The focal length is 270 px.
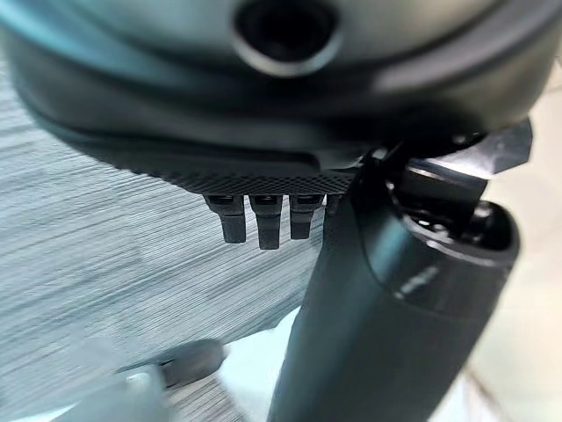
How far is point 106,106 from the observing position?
0.172ft

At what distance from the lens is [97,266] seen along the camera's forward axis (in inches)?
19.91

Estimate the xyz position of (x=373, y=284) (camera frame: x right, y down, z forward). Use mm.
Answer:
(19, 15, 64)

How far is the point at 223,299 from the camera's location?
58.4 cm

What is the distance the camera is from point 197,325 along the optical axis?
560 millimetres

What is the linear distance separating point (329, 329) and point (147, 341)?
1.894 feet

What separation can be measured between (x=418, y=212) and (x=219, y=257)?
0.56m

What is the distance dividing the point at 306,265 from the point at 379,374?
1.955 ft

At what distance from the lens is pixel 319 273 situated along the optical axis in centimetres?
8.2

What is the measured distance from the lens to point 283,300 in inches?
24.91

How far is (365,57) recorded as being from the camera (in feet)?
0.15

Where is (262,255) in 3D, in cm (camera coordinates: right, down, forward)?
(-7.3, 8.0, 62.5)

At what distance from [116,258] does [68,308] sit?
115 mm

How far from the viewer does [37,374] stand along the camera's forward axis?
18.19 inches

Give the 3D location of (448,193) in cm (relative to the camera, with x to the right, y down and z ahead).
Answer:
(3.6, -0.6, 6.3)

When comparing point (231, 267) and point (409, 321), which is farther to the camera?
point (231, 267)

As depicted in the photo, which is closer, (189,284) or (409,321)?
(409,321)

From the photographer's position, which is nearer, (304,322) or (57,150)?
(304,322)

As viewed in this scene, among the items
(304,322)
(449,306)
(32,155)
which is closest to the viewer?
(449,306)

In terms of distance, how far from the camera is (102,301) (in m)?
0.51

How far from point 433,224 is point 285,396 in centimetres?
8.0

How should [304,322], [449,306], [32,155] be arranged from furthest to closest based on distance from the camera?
[32,155] > [304,322] > [449,306]

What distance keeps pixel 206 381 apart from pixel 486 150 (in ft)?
2.12
